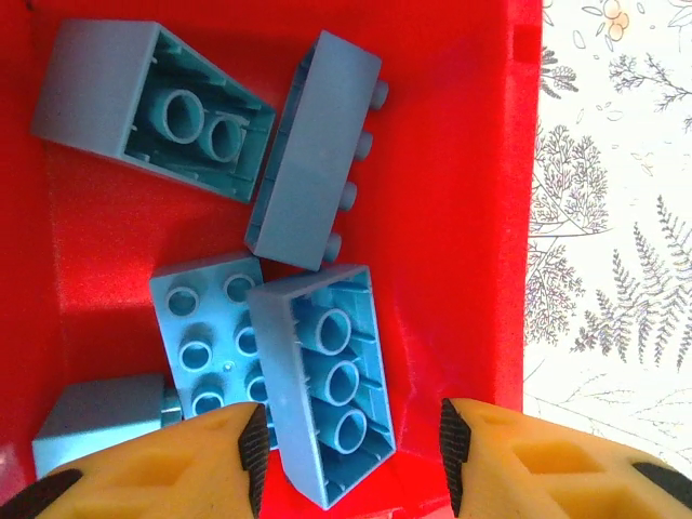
Prompt: If a curtain were drawn across the photo starting from the right edge, would the red rectangular plastic bin seen at column 465, row 162 be hidden before the centre is?
Response: yes

Prompt: If the red rectangular plastic bin seen at column 465, row 162 gets towed away from the middle of the image, which side goes last, right or left?
Response: left

